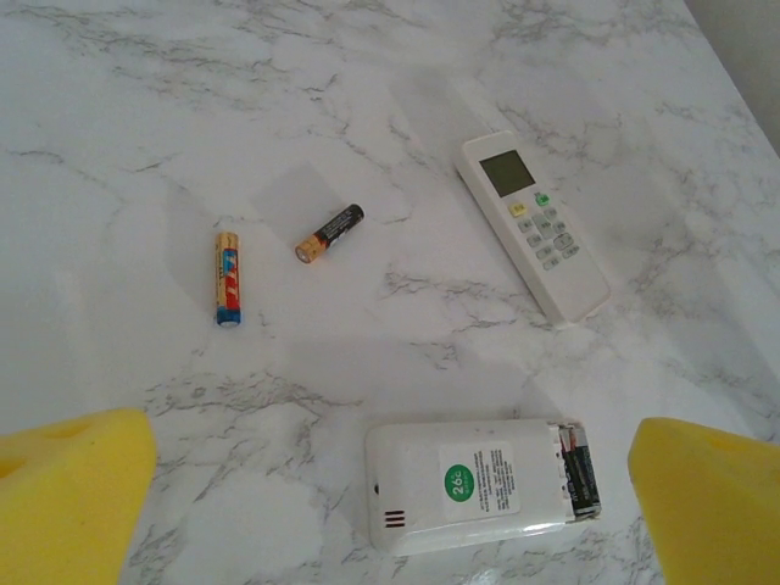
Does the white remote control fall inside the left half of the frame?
no
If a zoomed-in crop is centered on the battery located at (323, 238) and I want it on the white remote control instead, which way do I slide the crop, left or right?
right
